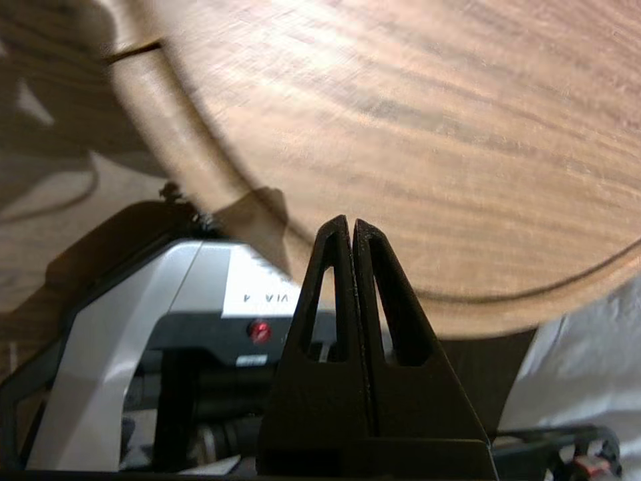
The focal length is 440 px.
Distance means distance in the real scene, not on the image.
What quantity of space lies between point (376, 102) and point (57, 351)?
544 millimetres

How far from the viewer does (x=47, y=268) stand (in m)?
0.735

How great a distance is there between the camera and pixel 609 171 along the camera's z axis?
0.230 m

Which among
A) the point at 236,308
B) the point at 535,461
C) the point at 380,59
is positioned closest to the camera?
the point at 380,59

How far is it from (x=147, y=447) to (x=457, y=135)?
67.4cm

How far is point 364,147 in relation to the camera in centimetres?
17.6

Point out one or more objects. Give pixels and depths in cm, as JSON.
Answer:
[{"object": "round wooden table", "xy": [421, 134], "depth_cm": 18.5}]

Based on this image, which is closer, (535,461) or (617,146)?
(617,146)

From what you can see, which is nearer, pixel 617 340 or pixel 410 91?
pixel 410 91

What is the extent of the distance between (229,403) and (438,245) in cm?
51.2

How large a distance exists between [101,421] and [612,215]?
23.98 inches

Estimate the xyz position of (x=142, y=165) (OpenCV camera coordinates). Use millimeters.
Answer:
(-305, -129, 741)

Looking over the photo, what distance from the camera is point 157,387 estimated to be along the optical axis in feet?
2.030

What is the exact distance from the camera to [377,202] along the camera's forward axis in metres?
0.181

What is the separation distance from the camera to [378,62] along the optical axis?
16.8 cm

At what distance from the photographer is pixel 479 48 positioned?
0.184 metres

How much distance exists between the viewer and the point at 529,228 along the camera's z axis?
21.4 centimetres

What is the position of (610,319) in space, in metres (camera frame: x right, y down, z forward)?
(0.344, 0.094, 0.517)
